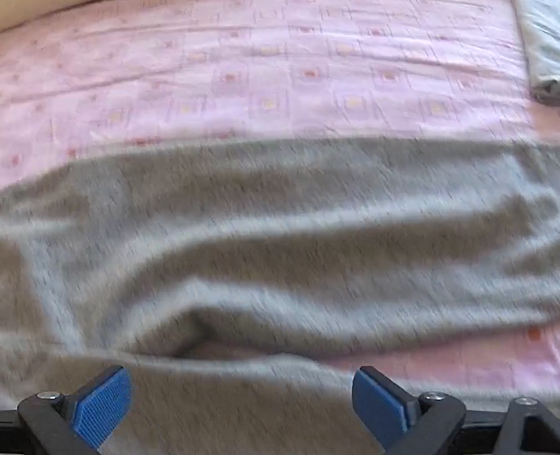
Prompt: Is pixel <216, 418> further back in the scene than the bed at <239, 66>? Reply YES or NO.
Response: NO.

Prompt: how far is the bed at <239, 66> from the grey pants at <267, 245> in real life
I need it in centimeters.
Response: That's roughly 22.7 centimetres.

Prompt: So which is further, the grey pants at <267, 245> or pixel <533, 23>?
Response: That's pixel <533, 23>.

Prompt: Check whether the distance from the camera to pixel <429, 339> exceeds 20 centimetres. Reply YES or NO.
Response: YES.

Prompt: which is deeper pixel <436, 366> or pixel <432, 47>
Response: Pixel <432, 47> is farther.

Prompt: In this picture, how far from the camera is pixel <65, 211> (centimeters)?
Response: Somewhere near 34.1 centimetres.

Prompt: Compute the depth of pixel <106, 164> in camera coordinates. I need it in centimeters.
Response: It's roughly 35.8 centimetres from the lens.

